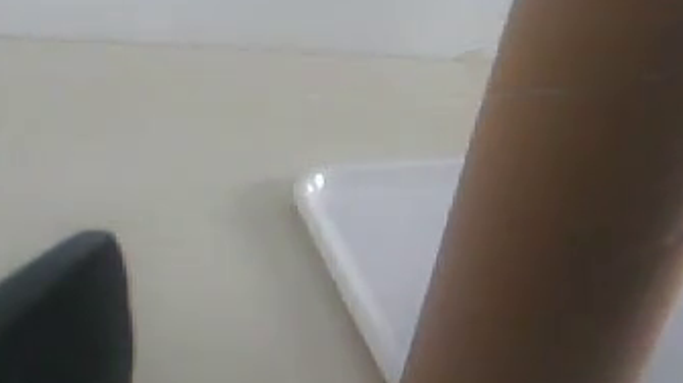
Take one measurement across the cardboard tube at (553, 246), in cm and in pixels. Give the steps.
True span ≈ 4.7 cm
Edges: (453, 207), (675, 295)
Span in pixels = √((675 - 453)² + (295 - 207)²) = 239 px
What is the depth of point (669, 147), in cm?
17.5
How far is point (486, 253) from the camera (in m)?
0.19
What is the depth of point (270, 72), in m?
0.67
